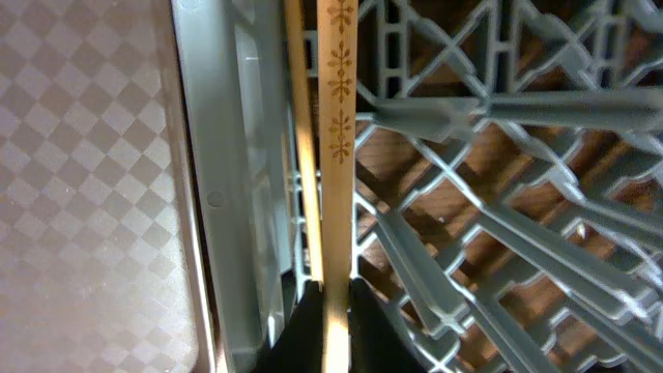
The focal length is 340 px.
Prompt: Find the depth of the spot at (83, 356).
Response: around 7.4 inches

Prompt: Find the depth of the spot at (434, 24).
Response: around 5.5 inches

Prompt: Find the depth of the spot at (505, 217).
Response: around 6.1 inches

